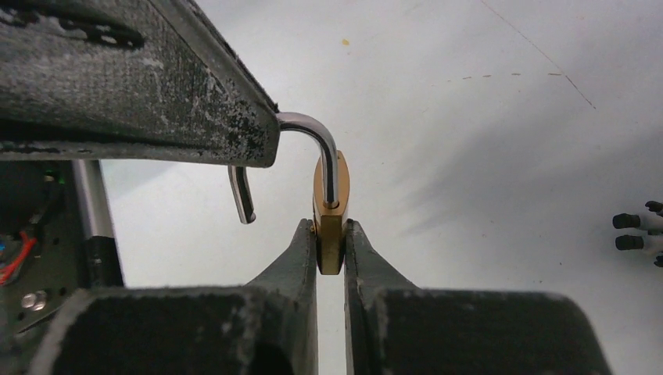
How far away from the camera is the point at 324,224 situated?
0.361 ft

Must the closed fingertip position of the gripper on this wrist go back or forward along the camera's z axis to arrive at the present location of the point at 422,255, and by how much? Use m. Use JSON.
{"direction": "forward", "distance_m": 0.033}

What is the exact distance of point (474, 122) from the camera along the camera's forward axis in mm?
193

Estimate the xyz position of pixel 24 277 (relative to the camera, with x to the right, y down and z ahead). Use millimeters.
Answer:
(-236, 68, 254)

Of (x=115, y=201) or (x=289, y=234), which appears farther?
(x=115, y=201)

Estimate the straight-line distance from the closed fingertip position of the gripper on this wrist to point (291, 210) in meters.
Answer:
0.07

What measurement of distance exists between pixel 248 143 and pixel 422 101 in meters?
0.15

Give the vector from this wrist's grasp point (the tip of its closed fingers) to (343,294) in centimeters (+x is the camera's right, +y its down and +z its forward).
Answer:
(0.6, 4.3, 4.0)

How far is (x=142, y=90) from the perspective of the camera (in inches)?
2.56

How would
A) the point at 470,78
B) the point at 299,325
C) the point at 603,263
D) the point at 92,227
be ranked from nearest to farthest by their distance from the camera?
the point at 299,325, the point at 603,263, the point at 470,78, the point at 92,227

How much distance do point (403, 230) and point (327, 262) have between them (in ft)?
0.26

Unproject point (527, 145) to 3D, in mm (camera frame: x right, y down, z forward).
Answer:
(105, -23, 181)

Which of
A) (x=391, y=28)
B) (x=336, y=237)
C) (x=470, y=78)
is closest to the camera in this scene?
(x=336, y=237)

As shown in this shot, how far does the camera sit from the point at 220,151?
0.248 ft

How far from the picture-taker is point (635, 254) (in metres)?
0.15

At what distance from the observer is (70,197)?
261 millimetres

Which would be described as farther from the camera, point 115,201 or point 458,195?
point 115,201

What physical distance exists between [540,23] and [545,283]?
149 millimetres

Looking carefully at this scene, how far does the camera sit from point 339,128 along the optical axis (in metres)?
0.22

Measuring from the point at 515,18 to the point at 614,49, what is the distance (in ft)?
0.18

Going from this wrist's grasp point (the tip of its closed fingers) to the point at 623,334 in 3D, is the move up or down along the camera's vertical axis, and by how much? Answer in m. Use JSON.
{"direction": "down", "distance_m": 0.048}

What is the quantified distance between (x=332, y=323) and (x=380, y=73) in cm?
15.7

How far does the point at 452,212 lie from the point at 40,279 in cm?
29.7

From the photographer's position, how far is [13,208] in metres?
0.24

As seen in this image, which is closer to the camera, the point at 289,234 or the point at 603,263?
the point at 603,263

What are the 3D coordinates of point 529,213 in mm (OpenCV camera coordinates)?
(101, 13, 172)

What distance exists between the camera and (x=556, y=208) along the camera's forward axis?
0.17 m
